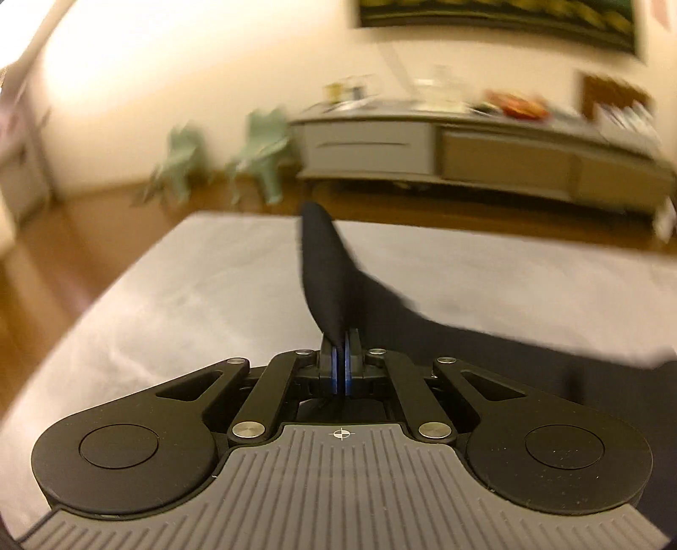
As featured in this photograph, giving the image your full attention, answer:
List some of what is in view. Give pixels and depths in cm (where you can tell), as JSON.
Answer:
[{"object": "black garment", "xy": [326, 262]}, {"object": "long low sideboard", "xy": [465, 156], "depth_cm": 110.4}, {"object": "wooden floor", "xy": [105, 228], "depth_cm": 190.1}]

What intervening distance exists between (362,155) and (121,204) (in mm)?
2245

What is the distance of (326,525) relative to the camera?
3.5cm

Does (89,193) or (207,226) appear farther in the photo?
(89,193)

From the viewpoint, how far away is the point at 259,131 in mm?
1619

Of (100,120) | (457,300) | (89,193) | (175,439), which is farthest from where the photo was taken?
(89,193)

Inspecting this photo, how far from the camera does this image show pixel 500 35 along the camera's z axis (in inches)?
38.95

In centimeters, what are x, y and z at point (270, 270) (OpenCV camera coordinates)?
(-9.0, -0.4, 36.7)

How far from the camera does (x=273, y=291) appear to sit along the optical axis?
33.5 centimetres

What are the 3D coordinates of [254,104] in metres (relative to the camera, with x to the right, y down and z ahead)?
(-0.554, -1.014, 1.637)

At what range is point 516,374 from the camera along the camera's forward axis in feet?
0.680

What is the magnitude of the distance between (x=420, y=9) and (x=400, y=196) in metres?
0.917

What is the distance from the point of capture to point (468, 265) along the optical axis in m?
0.328

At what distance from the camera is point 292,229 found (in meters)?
0.438

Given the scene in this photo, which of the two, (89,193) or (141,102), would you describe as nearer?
(141,102)

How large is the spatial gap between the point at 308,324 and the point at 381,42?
1.500 m

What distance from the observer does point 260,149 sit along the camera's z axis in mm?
1590

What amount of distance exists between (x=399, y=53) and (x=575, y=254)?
54.10 inches
